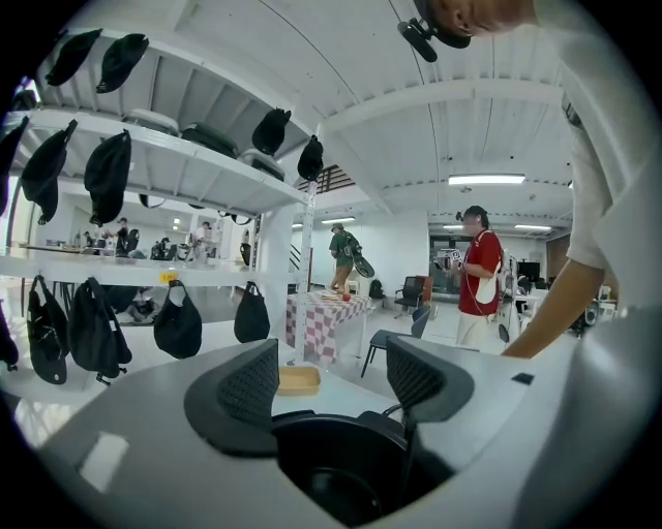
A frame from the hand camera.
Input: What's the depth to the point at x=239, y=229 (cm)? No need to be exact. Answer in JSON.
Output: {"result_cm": 362}
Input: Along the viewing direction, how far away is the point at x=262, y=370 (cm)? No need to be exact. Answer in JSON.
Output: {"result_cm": 7}
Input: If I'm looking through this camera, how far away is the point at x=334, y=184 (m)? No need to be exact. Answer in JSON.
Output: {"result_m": 4.15}
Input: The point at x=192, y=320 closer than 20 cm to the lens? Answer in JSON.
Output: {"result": false}
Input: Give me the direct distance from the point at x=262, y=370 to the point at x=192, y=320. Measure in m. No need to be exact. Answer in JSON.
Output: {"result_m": 0.48}
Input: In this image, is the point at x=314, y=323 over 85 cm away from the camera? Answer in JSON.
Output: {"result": true}
